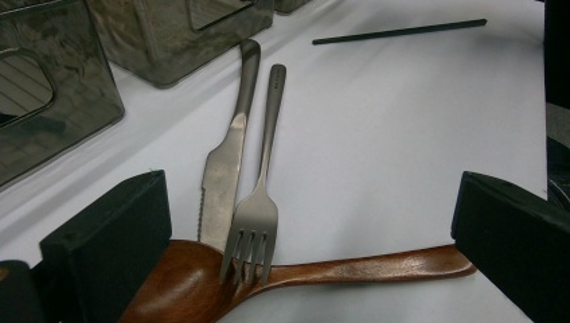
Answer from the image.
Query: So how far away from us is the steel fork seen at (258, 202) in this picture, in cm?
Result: 16.2 centimeters.
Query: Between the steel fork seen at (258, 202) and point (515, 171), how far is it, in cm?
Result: 17.8 centimeters.
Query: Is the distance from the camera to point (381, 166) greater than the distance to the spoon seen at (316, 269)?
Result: Yes.
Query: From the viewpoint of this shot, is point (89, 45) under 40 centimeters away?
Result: Yes.
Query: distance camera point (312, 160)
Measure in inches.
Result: 7.4 inches.
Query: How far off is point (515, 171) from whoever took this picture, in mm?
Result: 199 millimeters.
